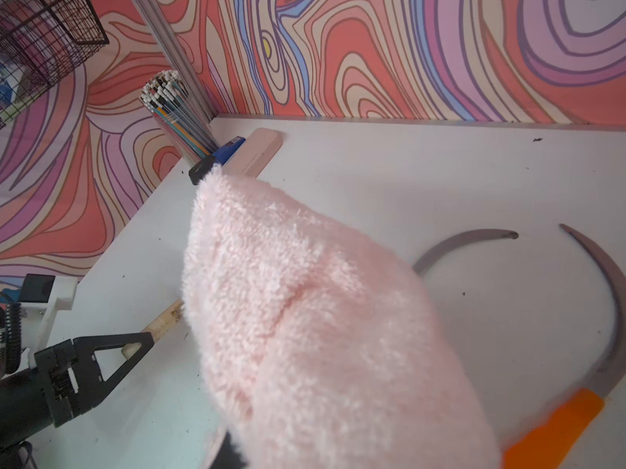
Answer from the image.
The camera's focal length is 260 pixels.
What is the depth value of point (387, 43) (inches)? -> around 17.7 in
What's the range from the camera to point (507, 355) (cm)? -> around 28.8 cm
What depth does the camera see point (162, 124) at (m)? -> around 0.470 m
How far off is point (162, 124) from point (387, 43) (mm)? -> around 421 mm
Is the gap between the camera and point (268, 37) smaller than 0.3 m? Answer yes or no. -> no
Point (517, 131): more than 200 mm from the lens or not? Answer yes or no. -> yes
